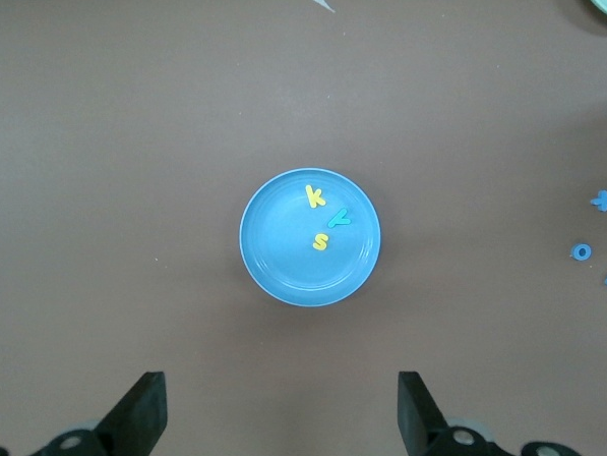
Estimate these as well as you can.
<question>Can you tell how far pixel column 119, row 293 is from the camera? [millimetres] Roughly is fine.</question>
<answer>593mm</answer>
<question>What's the camera depth reading for pixel column 431, row 390? [millimetres] Roughly is fine.</question>
<answer>608mm</answer>
<question>What's the camera's distance to pixel column 378, row 298? [millimetres] Roughly is fine.</question>
<answer>588mm</answer>
<question>Compute the depth of pixel column 446, row 258 in camera coordinates. [millimetres] Roughly is fine.</question>
<answer>577mm</answer>
